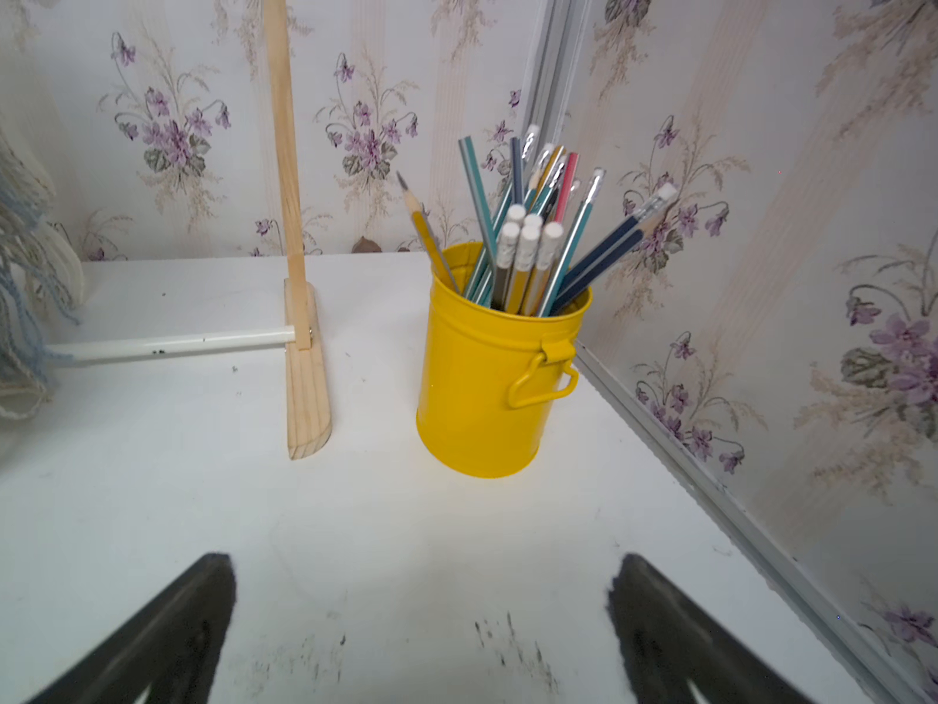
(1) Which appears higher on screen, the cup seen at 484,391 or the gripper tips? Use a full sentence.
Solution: The cup seen at 484,391 is higher in the photo.
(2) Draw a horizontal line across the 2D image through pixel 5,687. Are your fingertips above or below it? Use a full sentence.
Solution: In the 2D image, the fingertips are above pixel 5,687.
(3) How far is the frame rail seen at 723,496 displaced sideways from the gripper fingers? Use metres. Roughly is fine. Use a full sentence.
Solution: Taken left-right from the claw, the frame rail seen at 723,496 is located 0.25 metres to the right.
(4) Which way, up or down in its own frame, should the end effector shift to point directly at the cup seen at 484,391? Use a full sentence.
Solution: For pointing at the cup seen at 484,391, the required vertical shift in the tool frame is down.
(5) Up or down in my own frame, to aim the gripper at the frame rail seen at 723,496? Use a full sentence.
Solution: To aim directly at the frame rail seen at 723,496, the end effector must shift, in its own frame, down.
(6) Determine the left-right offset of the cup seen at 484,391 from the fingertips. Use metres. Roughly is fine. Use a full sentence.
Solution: The left/right gap between the gripper fingers and the cup seen at 484,391 measures 0.04 metres to the right.
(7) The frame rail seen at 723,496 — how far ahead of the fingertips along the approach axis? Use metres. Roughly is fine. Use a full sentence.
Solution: In the gripper's forward direction, the gap from the tips to the frame rail seen at 723,496 measures 0.18 metres.
